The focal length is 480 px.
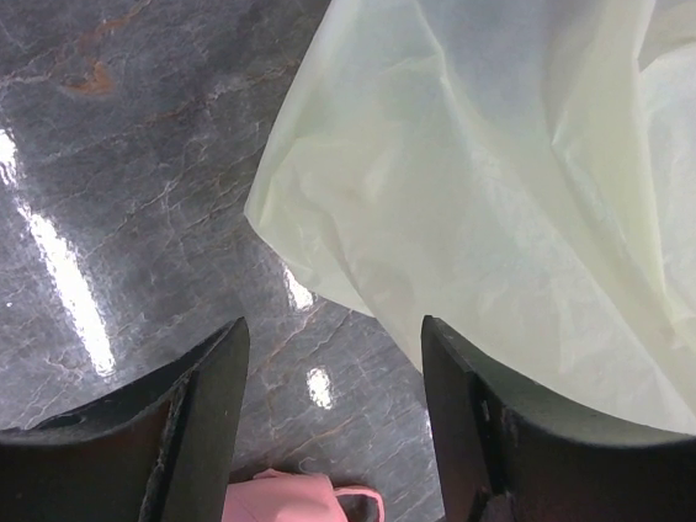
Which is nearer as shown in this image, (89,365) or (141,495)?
(141,495)

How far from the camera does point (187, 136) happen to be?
0.754 feet

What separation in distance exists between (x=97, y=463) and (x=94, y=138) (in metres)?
0.193

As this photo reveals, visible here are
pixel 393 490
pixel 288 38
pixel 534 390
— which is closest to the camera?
pixel 534 390

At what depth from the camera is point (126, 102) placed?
0.213 metres

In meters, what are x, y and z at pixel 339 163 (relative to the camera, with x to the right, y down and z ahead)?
(-0.005, -0.054, 0.269)

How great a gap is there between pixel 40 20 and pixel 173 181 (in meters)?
0.081

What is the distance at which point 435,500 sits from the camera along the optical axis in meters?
0.453

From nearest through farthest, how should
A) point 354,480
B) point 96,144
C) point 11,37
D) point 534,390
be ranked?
point 534,390
point 11,37
point 96,144
point 354,480

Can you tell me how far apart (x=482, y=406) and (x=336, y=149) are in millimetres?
201

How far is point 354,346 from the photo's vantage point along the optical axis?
1.086ft

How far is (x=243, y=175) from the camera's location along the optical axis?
0.821 ft

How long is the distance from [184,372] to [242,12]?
0.186 m

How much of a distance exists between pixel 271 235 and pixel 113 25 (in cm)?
12.3

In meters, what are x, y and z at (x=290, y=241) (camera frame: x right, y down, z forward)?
(-0.033, -0.011, 0.275)

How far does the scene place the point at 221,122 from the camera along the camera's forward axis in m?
0.235

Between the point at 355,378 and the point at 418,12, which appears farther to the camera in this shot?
the point at 355,378

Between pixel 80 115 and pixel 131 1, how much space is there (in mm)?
52

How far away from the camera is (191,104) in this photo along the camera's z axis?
226 millimetres

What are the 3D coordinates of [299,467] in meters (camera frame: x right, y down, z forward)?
(-0.035, 0.151, 0.348)

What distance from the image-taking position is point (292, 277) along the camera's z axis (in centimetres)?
28.7

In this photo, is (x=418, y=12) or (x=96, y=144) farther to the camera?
(x=418, y=12)

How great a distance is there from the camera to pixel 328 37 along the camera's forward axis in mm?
245
